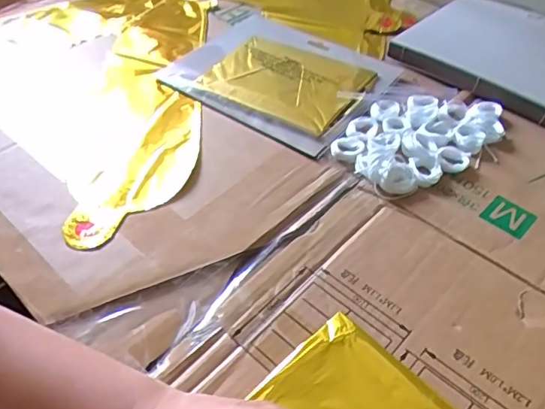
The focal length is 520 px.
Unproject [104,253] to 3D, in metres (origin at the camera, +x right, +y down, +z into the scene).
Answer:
(-0.121, 0.036, 0.375)

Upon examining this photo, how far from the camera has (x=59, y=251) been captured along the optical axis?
1.233 feet

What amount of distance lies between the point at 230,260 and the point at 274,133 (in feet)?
0.474

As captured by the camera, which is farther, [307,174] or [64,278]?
[307,174]

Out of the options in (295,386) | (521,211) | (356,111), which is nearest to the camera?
(295,386)

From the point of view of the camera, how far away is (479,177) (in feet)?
1.429

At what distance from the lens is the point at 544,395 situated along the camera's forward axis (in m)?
0.303

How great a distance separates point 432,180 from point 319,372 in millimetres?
197

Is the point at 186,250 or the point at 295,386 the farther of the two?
the point at 186,250

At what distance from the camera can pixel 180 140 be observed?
46.4 cm

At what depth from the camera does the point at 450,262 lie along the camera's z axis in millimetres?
371

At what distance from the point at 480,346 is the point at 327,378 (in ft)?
0.332

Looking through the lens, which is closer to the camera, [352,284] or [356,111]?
[352,284]

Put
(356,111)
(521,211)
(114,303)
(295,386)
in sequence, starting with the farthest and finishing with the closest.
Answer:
(356,111), (521,211), (114,303), (295,386)

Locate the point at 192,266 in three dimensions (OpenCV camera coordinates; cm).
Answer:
(-5.6, 4.4, 36.6)

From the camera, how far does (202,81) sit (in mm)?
521

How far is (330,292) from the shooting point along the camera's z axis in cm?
35.5

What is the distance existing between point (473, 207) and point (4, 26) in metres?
0.563

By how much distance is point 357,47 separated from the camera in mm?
599

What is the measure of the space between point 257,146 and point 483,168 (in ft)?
0.642

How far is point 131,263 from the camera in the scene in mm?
368

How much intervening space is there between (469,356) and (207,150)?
10.59 inches

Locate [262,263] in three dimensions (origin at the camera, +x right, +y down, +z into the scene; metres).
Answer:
(-0.007, 0.042, 0.373)
